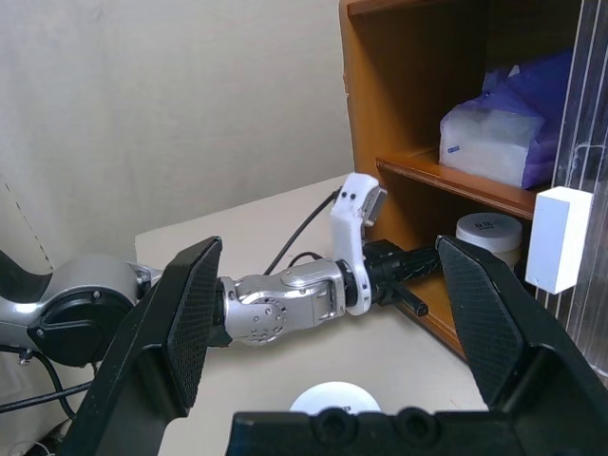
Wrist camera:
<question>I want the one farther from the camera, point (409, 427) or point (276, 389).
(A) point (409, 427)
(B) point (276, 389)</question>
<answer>(B)</answer>
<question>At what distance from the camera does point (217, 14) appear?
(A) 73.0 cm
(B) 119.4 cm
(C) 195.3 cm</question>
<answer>(A)</answer>
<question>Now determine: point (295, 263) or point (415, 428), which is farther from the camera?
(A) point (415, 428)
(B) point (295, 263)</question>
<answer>(B)</answer>
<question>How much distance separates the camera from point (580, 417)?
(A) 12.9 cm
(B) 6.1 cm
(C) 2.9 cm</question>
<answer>(B)</answer>
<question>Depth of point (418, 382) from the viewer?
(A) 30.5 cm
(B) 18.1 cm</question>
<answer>(A)</answer>
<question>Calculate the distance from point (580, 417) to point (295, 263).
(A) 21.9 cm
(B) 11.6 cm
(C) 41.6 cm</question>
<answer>(C)</answer>
